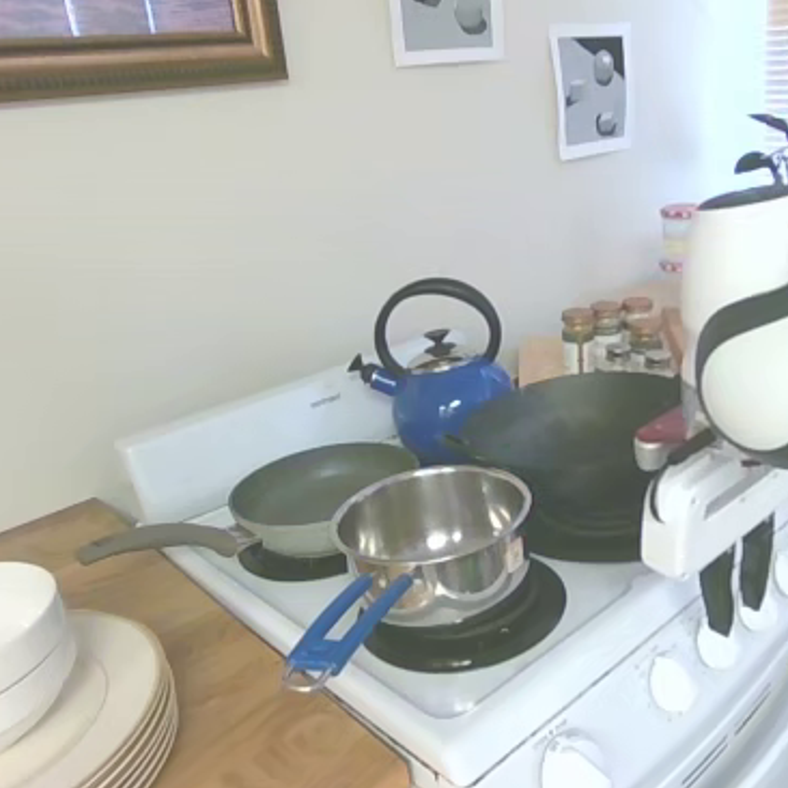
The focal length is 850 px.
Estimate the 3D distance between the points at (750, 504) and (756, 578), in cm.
9.2
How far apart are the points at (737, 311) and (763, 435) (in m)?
0.069
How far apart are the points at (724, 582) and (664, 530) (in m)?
0.105
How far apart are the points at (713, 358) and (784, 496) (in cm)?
24.7
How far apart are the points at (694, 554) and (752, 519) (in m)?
0.072
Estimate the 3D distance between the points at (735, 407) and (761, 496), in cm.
20.6
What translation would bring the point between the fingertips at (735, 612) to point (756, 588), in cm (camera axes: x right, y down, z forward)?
1.6, -2.1, -0.7
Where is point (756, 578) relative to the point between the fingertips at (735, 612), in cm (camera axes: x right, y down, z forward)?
1.5, -3.1, -1.1
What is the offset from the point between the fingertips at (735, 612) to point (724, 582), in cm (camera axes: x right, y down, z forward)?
-2.1, -3.5, -4.7
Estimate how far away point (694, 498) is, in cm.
57.7
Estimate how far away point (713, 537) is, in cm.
60.9
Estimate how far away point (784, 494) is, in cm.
66.6
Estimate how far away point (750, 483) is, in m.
0.629
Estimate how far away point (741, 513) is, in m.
0.628
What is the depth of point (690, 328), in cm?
58.3
